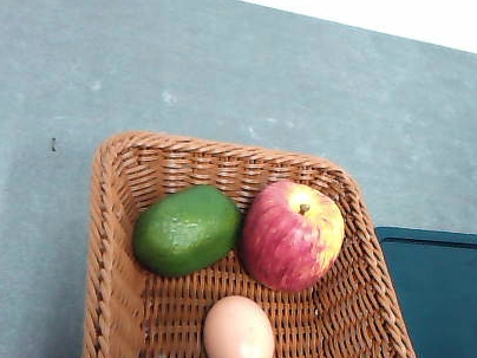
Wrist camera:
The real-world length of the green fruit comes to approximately 76 mm.
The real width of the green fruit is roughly 53 mm.
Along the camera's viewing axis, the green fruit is 345 mm out.
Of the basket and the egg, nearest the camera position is the egg.
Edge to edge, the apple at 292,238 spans 68 mm.
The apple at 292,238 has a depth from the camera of 351 mm.
